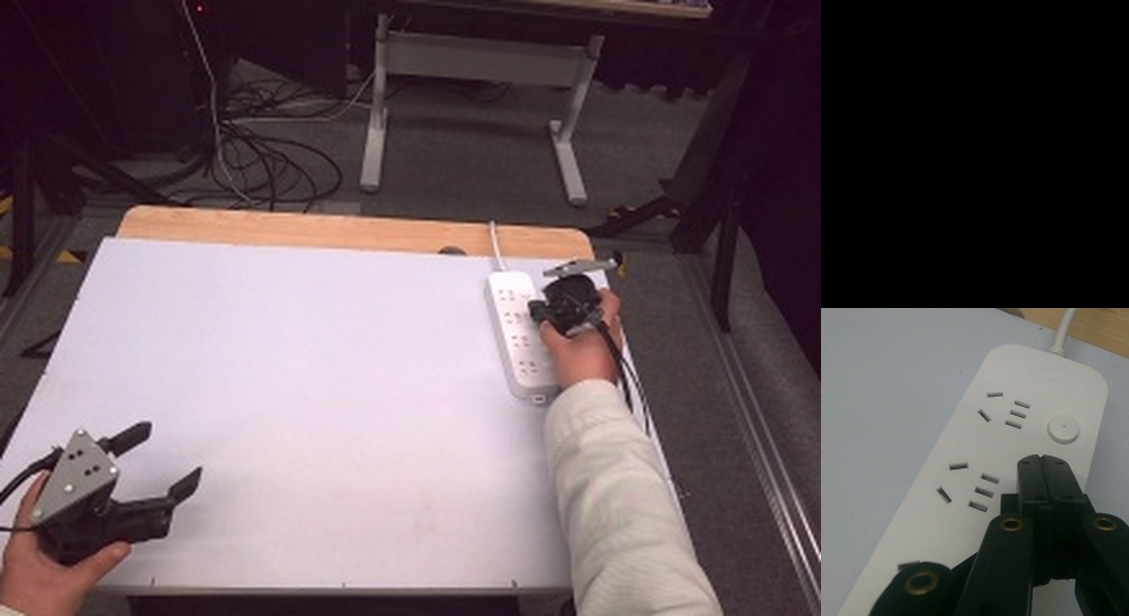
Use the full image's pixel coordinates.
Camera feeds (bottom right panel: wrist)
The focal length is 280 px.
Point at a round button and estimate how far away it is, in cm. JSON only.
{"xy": [1061, 426], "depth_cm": 12.5}
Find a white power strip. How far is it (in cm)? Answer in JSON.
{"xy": [994, 467], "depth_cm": 11.5}
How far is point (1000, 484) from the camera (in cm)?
11.2
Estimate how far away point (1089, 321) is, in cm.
24.2
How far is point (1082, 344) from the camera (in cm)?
19.9
